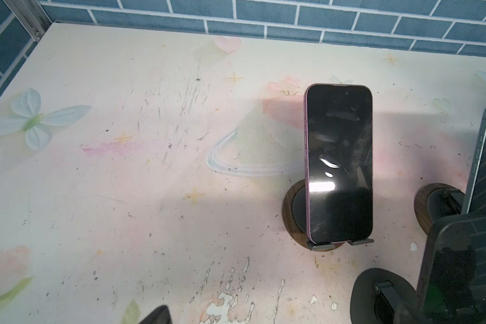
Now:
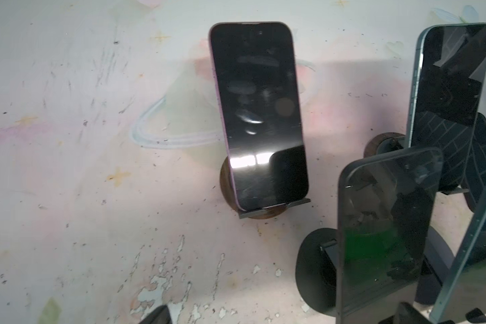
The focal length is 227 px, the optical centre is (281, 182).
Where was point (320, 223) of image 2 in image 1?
[373, 262]
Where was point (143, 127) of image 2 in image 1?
[217, 154]
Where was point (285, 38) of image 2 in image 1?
[366, 99]
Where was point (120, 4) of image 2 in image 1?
[203, 48]
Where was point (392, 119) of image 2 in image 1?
[441, 170]
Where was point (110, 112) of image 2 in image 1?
[191, 139]
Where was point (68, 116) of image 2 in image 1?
[156, 138]
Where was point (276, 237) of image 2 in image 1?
[332, 271]
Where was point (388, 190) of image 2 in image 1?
[471, 246]
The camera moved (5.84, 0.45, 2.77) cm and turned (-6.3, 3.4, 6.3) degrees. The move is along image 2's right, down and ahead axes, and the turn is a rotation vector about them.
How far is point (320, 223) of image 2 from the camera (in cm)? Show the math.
Match in image 1: (373, 262)
Lens distortion: small, but non-square pixels can throw off triangulation
Depth: about 26.3 cm
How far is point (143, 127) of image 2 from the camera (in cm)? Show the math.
Match in image 1: (217, 154)
Lens distortion: small
Without the rotation = (217, 154) rotated by (6.3, -3.4, -6.3) degrees = (197, 136)
Disparity in x = 197 - 143 = 54 px
Pixels from centre = 197 - 281 = -84 px
Depth = (focal length * move right - pixels from centre * move ahead) / disparity = (227 * 5.84 - (-84) * 2.77) / 54 = (1325.68 - (-232.68)) / 54 = 1558.36 / 54 = 28.9 cm
